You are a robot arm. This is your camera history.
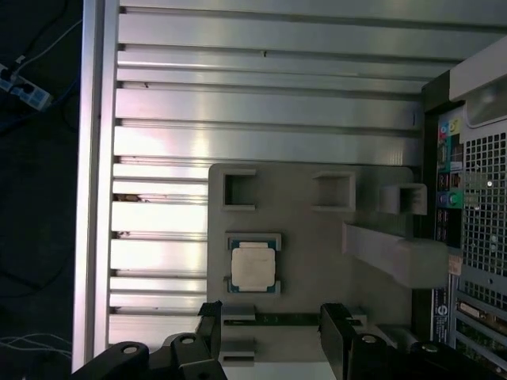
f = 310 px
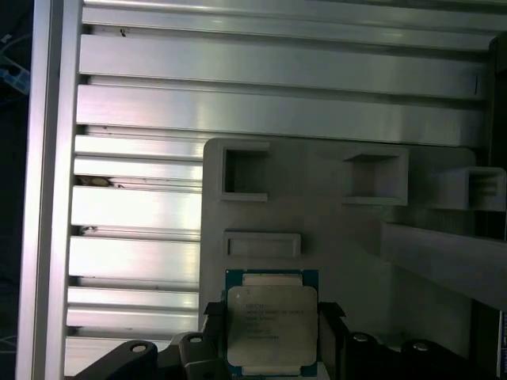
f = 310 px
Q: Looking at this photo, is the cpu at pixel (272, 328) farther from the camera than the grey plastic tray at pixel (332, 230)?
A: Nope
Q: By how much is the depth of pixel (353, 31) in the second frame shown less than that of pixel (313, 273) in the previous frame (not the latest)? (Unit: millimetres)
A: 77 mm
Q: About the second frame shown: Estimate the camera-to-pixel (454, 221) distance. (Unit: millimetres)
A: 248 mm
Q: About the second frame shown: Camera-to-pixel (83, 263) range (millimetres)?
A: 244 mm
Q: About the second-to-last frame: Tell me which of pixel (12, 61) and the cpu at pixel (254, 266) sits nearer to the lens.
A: The cpu at pixel (254, 266)
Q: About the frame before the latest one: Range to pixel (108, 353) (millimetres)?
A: 94 mm
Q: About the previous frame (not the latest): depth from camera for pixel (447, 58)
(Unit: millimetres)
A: 337 mm
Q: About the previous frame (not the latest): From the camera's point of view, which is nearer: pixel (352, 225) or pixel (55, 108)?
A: Pixel (352, 225)
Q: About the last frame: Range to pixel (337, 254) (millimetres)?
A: 244 mm
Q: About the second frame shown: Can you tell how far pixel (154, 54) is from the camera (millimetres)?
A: 245 mm
